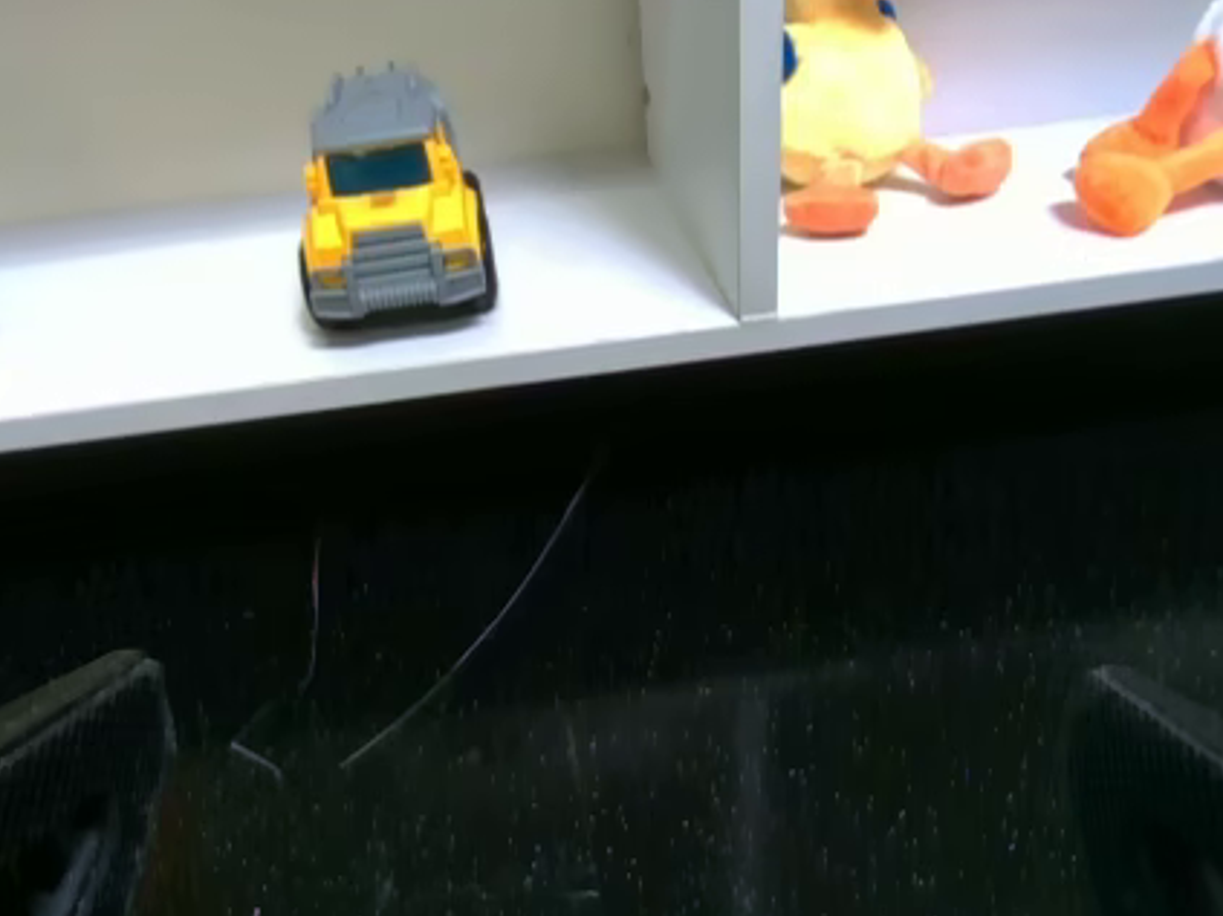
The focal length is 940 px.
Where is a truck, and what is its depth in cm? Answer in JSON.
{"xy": [394, 255], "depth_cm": 29.2}
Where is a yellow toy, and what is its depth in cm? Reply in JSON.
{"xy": [857, 82], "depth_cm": 34.1}
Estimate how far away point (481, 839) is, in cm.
26.1
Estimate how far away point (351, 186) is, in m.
0.297
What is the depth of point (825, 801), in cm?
26.1
